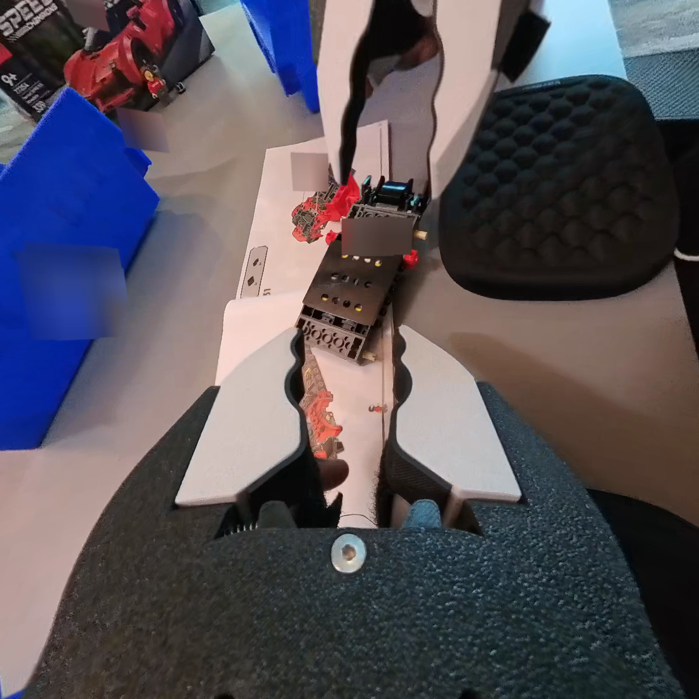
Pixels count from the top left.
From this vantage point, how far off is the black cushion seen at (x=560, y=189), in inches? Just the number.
7.1
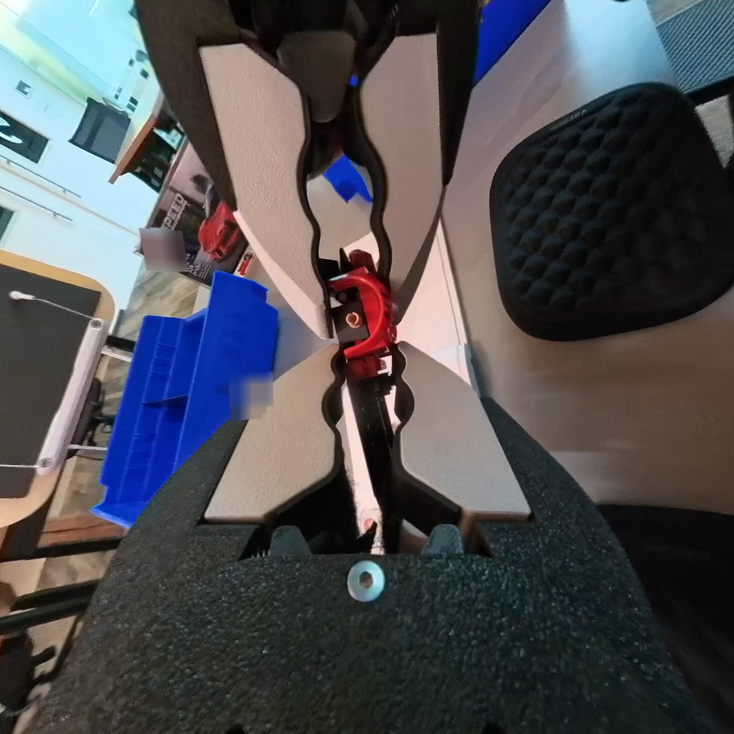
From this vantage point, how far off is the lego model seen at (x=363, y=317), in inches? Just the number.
4.8
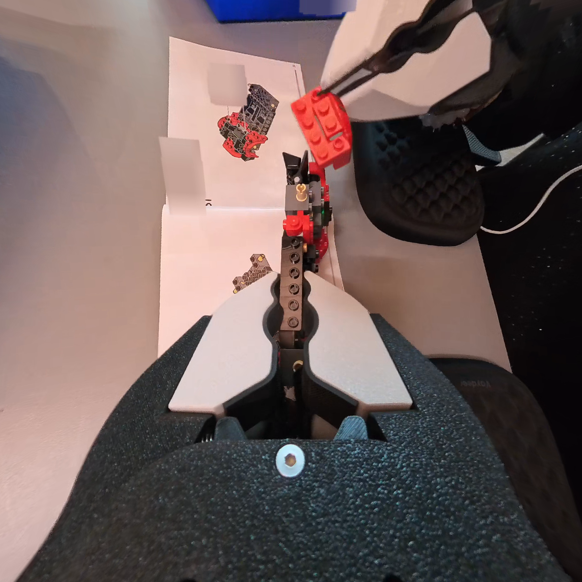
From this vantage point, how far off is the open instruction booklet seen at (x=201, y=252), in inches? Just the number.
6.8
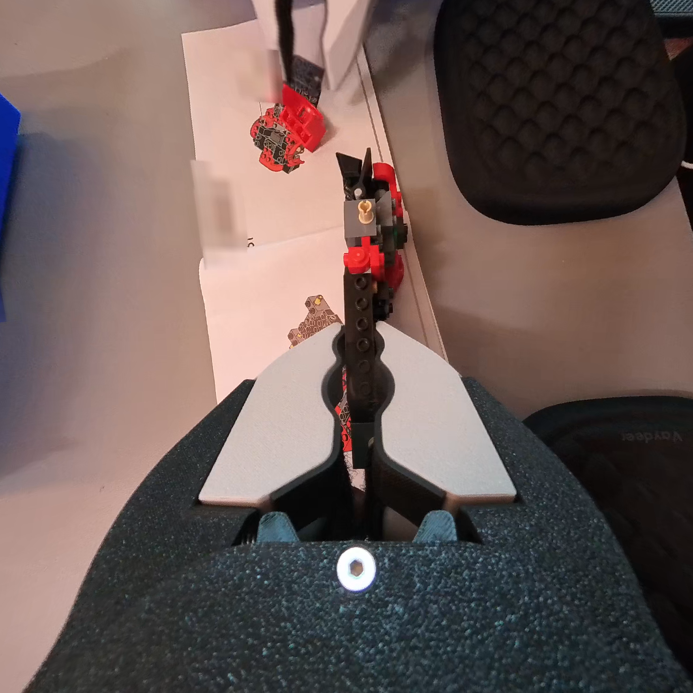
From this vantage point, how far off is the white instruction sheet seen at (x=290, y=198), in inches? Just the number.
8.0
